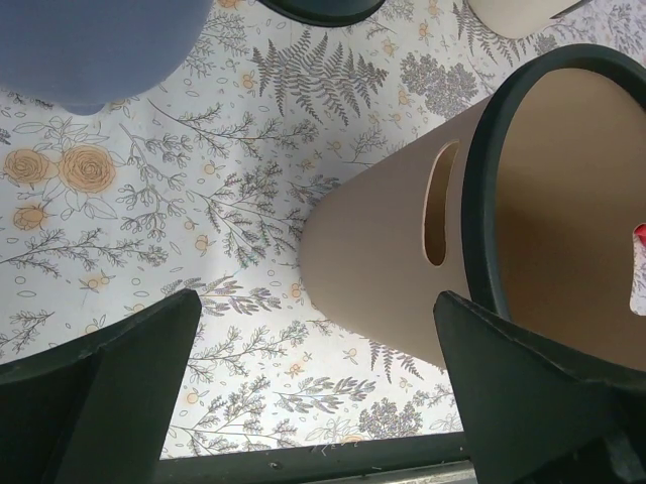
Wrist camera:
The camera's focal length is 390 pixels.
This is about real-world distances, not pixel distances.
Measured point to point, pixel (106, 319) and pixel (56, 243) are 7.0 centimetres apart.
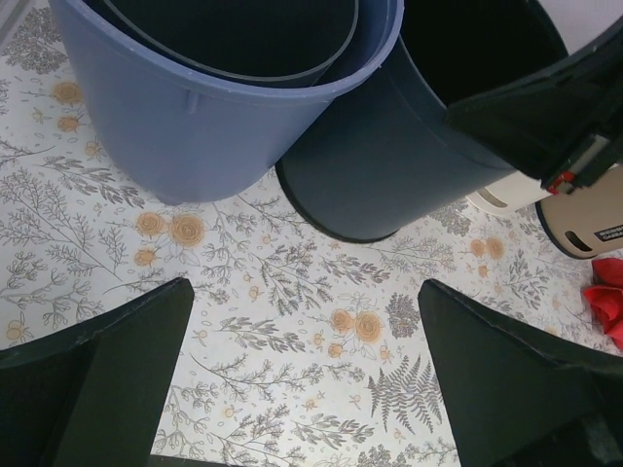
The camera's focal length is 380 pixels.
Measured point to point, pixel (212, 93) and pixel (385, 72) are 16.0 centimetres apart.
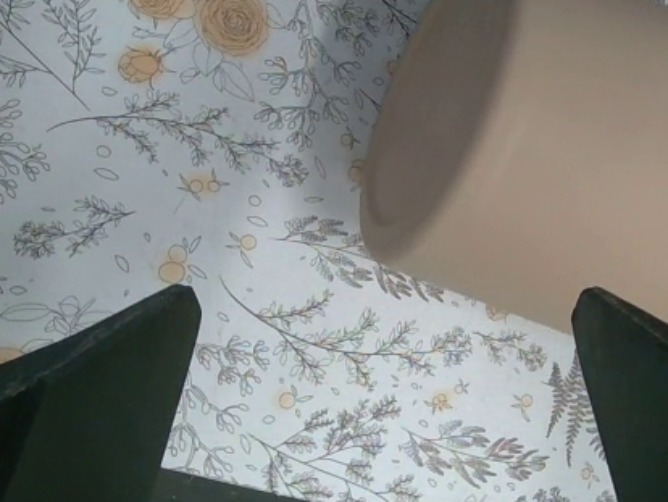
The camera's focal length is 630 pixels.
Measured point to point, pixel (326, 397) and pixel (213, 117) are 16.7 centimetres apart.
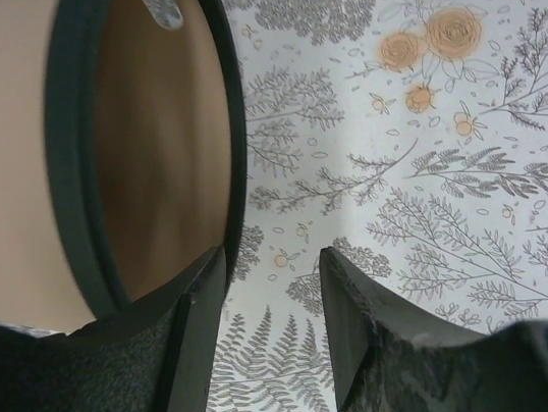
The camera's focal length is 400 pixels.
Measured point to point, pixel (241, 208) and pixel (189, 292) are 19.8 centimetres apart.
